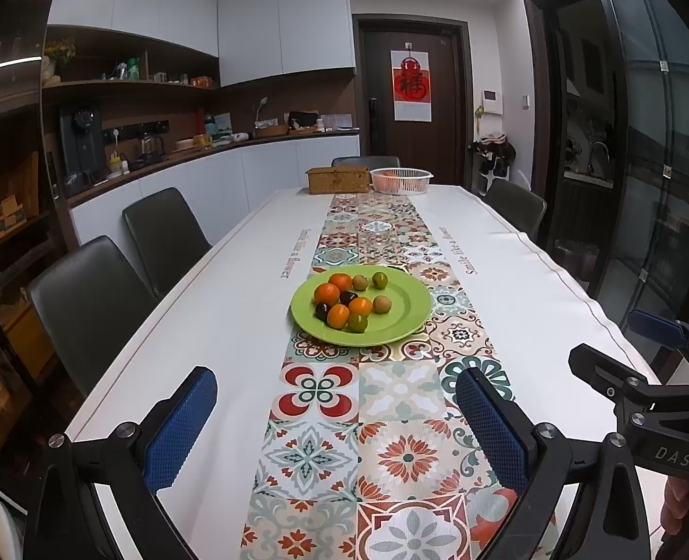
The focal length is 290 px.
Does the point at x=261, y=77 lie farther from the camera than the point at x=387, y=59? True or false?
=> false
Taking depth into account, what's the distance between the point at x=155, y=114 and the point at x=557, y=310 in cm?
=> 222.5 centimeters
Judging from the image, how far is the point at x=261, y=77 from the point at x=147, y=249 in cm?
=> 156.6 centimeters
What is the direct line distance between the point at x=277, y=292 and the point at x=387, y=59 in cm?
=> 244.3 centimeters
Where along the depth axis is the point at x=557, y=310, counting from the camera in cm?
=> 42.2 centimeters
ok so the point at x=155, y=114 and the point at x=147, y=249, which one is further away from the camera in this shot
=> the point at x=155, y=114
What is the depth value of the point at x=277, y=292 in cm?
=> 52.3 centimeters
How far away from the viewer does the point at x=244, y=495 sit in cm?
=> 20.6 centimeters
